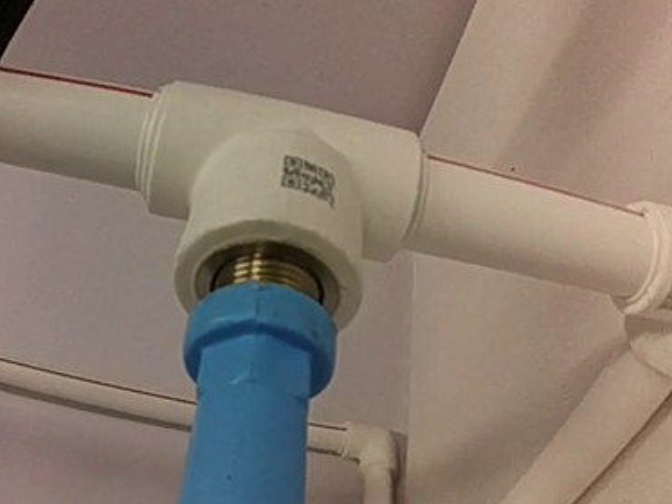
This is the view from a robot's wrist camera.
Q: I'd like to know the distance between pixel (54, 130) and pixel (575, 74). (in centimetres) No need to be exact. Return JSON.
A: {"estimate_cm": 29}
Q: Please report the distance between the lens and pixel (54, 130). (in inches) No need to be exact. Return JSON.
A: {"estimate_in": 5}
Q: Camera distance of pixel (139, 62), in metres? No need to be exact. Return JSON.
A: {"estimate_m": 0.63}
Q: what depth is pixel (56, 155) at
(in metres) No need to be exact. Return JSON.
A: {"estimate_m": 0.12}
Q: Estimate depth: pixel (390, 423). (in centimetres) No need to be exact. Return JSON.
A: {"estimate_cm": 55}
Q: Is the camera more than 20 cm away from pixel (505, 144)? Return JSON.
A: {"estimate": true}
